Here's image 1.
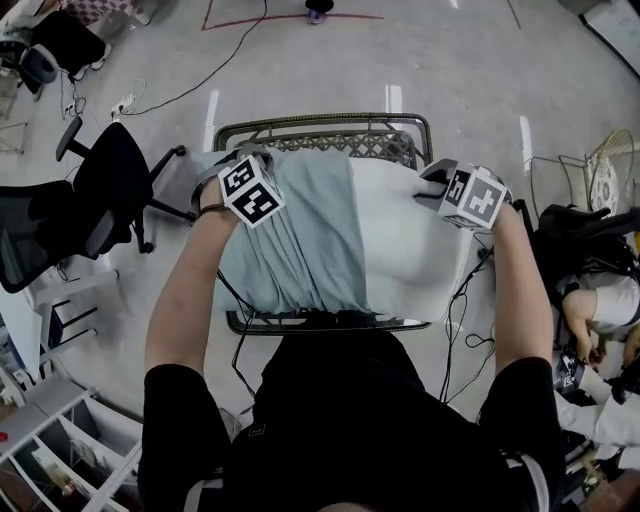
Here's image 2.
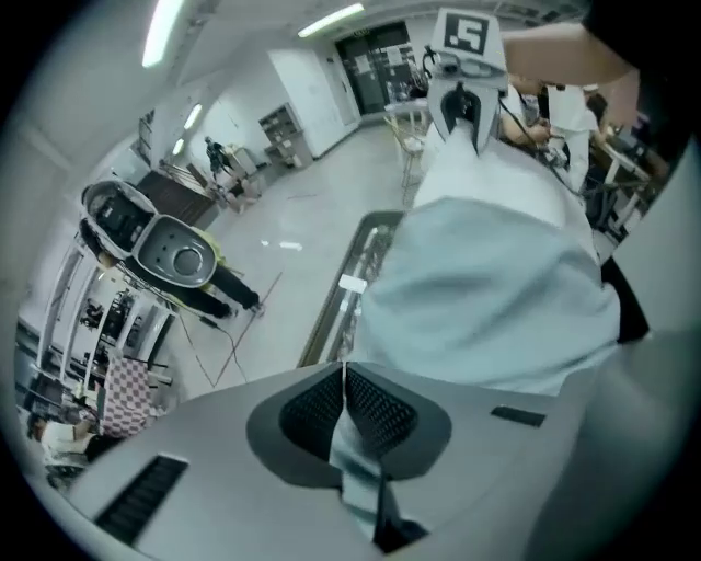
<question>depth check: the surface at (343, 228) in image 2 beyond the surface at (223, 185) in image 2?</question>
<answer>No</answer>
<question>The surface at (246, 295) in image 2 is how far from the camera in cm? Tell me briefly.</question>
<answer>Looks like 116.5 cm.</answer>
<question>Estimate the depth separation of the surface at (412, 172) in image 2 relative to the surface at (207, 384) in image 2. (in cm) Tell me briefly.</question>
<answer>61.2 cm, approximately.</answer>
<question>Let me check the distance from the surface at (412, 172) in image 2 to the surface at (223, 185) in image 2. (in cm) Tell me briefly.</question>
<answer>Just about 320.8 cm.</answer>
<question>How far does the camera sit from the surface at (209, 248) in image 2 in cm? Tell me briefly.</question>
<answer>About 79.2 cm.</answer>
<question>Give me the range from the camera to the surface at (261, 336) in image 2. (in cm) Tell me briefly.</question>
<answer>Depth: 118.8 cm.</answer>
